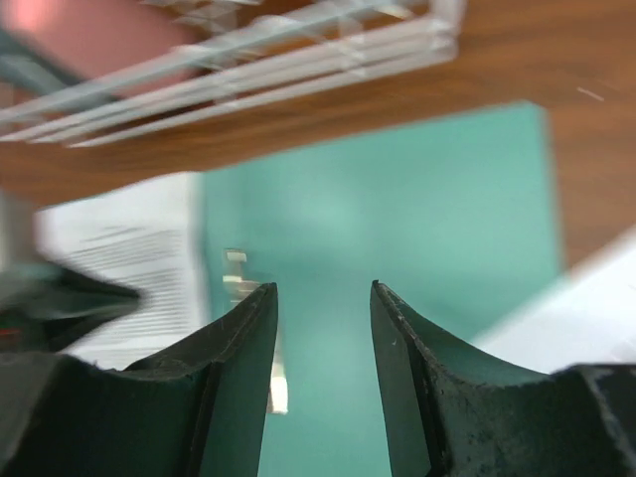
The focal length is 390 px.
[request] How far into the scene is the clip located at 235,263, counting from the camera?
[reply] Roughly 33.4 cm
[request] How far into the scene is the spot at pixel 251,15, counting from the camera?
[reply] Roughly 32.9 cm
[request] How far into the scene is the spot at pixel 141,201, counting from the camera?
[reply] Roughly 38.0 cm
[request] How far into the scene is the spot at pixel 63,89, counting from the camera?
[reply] Roughly 31.1 cm
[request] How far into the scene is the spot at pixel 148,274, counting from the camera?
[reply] Roughly 37.2 cm
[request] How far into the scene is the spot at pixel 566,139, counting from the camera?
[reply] Roughly 24.4 cm
